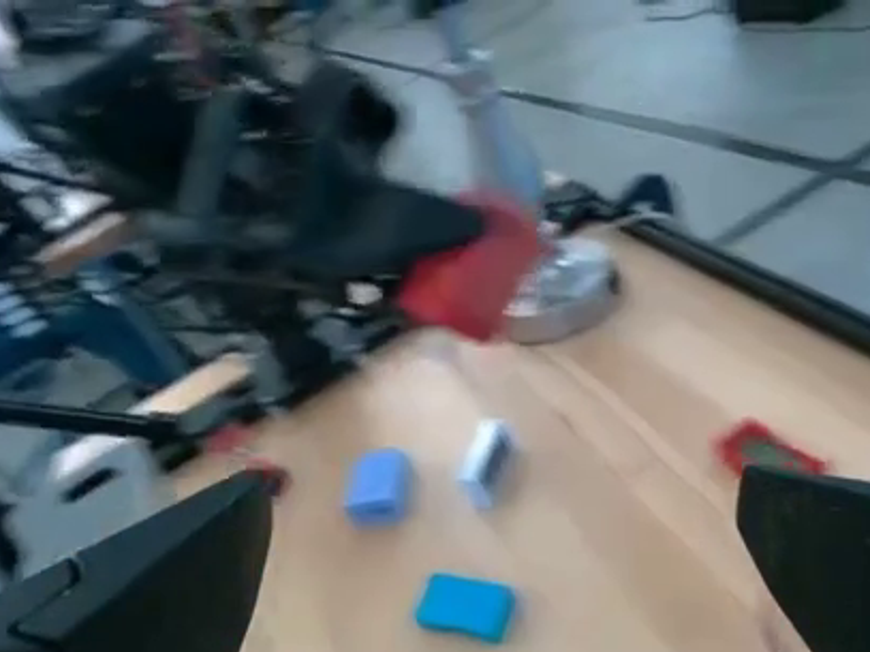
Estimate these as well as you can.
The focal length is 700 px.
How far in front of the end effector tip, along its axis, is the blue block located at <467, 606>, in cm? That'd be 27.3cm.
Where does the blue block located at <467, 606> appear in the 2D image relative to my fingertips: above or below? The blue block located at <467, 606> appears below the fingertips in the 2D image.
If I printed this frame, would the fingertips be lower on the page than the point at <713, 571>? No.
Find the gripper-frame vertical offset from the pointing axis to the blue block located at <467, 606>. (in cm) Go 23.7cm down.
